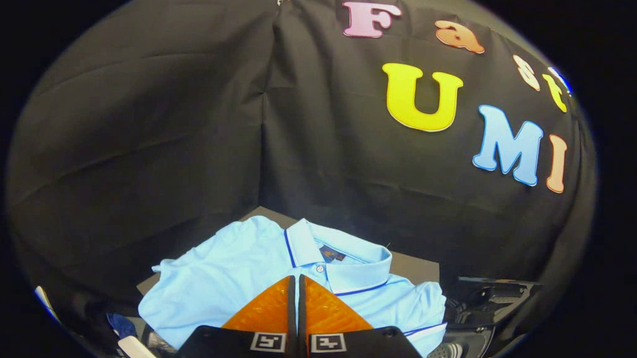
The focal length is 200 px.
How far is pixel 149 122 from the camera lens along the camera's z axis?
0.478 meters

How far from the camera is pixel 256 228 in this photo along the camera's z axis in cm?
32.3

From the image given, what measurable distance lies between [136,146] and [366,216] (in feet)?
3.199

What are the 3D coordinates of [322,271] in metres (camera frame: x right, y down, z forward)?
(0.007, 0.137, 0.240)

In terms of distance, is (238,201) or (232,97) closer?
(232,97)

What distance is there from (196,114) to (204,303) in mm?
705

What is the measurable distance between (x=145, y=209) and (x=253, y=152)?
0.533 meters

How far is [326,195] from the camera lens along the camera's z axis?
2.939ft

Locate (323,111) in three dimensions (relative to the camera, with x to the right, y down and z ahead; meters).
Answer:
(0.023, -0.321, 0.798)

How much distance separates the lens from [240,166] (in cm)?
82.0

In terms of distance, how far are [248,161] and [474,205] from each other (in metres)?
1.004

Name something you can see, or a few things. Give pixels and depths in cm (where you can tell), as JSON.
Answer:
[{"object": "washing machine", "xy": [452, 354]}, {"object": "light blue polo shirt", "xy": [235, 271], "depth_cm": 23.2}]

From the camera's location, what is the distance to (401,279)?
0.767 feet

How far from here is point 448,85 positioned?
24.05 inches

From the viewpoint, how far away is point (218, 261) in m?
0.244

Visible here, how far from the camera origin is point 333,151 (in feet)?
2.752

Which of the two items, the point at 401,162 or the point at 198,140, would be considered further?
the point at 401,162

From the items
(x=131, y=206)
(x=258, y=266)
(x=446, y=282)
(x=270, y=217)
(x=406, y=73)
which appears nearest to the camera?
(x=258, y=266)
